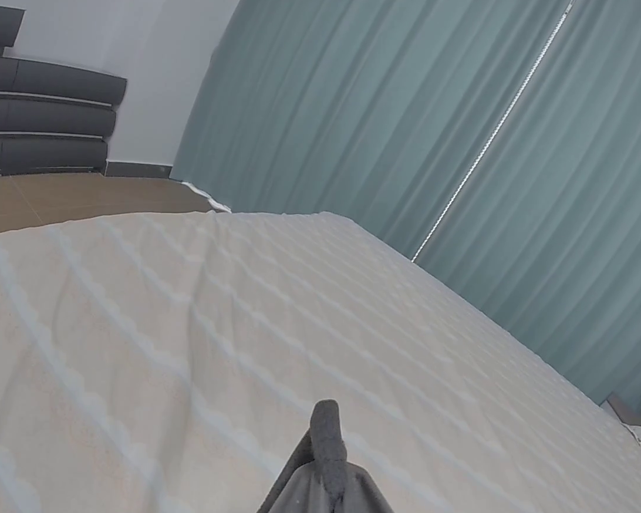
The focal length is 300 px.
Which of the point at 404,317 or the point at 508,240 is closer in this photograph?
the point at 404,317

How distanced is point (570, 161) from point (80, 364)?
5.426 feet

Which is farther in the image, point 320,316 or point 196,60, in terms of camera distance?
point 196,60

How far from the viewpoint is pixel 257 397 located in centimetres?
25.6

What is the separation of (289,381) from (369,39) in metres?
1.676

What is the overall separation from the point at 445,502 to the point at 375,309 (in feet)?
1.197

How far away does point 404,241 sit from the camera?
4.809 feet

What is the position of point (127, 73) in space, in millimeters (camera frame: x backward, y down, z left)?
(-1365, -1005, 1002)

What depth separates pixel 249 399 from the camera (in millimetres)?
249

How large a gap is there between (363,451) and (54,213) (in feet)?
4.914

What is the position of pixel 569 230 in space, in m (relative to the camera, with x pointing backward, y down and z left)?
(-1.138, -0.158, -1.106)

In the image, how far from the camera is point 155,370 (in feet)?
0.747

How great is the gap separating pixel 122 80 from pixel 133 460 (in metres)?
1.860

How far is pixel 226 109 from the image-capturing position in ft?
5.903

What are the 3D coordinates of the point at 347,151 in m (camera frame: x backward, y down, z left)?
(-1.537, -0.537, -0.132)

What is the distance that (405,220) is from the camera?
1.451m

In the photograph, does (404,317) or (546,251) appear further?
(546,251)

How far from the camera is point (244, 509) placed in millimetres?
157

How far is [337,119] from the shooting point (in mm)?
1534

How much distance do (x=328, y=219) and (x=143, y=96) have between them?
4.502 feet

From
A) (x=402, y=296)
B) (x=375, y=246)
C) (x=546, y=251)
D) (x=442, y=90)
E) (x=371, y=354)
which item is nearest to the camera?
(x=371, y=354)

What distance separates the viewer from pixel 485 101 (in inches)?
48.16

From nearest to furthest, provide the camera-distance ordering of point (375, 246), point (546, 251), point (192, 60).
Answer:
point (375, 246) → point (546, 251) → point (192, 60)
